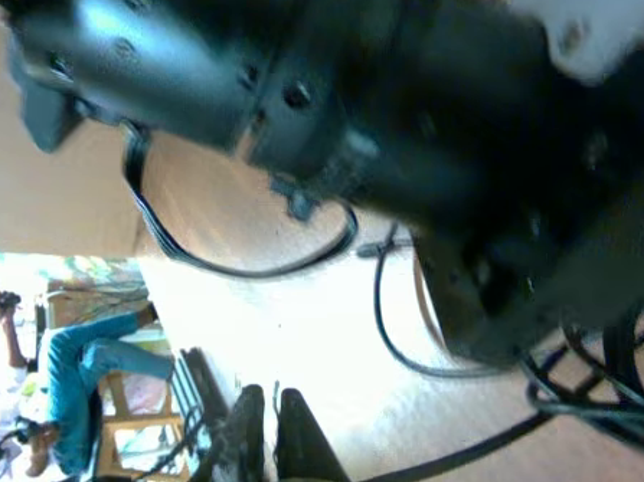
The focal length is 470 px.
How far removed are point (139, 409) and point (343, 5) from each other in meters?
1.92

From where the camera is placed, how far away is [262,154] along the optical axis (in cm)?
9.5

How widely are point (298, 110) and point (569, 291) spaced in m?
0.06

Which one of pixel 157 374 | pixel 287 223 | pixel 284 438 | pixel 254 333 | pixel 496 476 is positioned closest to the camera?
pixel 284 438

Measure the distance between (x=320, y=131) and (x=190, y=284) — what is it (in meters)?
0.52

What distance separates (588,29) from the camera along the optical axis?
9.0 centimetres

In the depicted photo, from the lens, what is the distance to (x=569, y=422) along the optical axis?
0.20 metres

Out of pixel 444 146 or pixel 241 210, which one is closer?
pixel 444 146

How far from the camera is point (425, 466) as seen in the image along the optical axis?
26.3 cm

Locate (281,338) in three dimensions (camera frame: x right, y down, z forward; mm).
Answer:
(-35, 82, 392)

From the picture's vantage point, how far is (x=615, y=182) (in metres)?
0.09

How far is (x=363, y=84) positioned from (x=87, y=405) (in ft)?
5.96

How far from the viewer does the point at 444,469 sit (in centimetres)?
25.3

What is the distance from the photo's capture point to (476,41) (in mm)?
92

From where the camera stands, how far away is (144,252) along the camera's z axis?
29.72 inches

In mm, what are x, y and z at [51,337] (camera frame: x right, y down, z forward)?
(-930, 332, 1516)

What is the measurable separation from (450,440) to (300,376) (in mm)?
142

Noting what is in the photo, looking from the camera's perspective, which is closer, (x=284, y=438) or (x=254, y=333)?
(x=284, y=438)

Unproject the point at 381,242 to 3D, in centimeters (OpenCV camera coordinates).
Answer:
(3.6, 0.1, 30.0)

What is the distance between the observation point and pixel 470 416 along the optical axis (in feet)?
0.79

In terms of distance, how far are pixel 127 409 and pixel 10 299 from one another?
91.7cm

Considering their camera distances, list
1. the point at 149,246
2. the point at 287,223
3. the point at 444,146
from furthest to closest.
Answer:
the point at 149,246, the point at 287,223, the point at 444,146

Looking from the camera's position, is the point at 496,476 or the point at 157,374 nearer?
the point at 496,476
